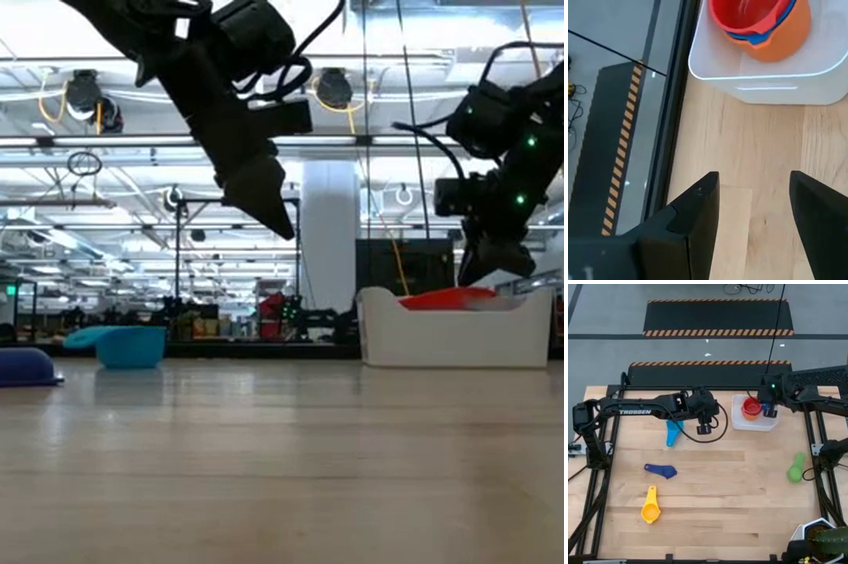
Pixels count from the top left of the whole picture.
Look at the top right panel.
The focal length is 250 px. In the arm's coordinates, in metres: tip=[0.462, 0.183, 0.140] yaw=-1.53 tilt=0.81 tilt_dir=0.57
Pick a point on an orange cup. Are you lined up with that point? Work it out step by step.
Orange cup: at (781, 46)
Where the gripper would land, going straight down: (817, 207)
Gap right in the picture ≈ -0.009 m
Gap up in the picture ≈ 0.145 m
Picture right, in the arm's axes = (cos(yaw), sin(yaw)) = (cos(-1.53), sin(-1.53)) = (0.041, -0.999)
Picture up, in the arm's axes = (-sin(yaw), cos(yaw)) = (0.999, 0.041)
Move = gap right × picture right + gap up × picture up = -0.009 × (0.041, -0.999) + 0.145 × (0.999, 0.041) = (0.144, 0.015) m
New position = tip + move = (0.462, 0.183) + (0.144, 0.015) = (0.606, 0.198) m
Distance to move = √(0.144² + 0.015²) = 0.145 m
Lined up (within 0.02 m)? 0.145 ≥ 0.02, so no
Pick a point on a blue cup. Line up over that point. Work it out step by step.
Blue cup: at (758, 38)
Where the gripper would land, going straight down: (817, 207)
Gap right in the picture ≈ -0.022 m
Gap up in the picture ≈ 0.140 m
Picture right, in the arm's axes = (cos(yaw), sin(yaw)) = (cos(-1.53), sin(-1.53)) = (0.041, -0.999)
Picture up, in the arm's axes = (-sin(yaw), cos(yaw)) = (0.999, 0.041)
Move = gap right × picture right + gap up × picture up = -0.022 × (0.041, -0.999) + 0.140 × (0.999, 0.041) = (0.139, 0.028) m
New position = tip + move = (0.462, 0.183) + (0.139, 0.028) = (0.601, 0.211) m
Distance to move = √(0.139² + 0.028²) = 0.142 m
Lined up before moving (within 0.02 m)? 0.142 ≥ 0.02, so no
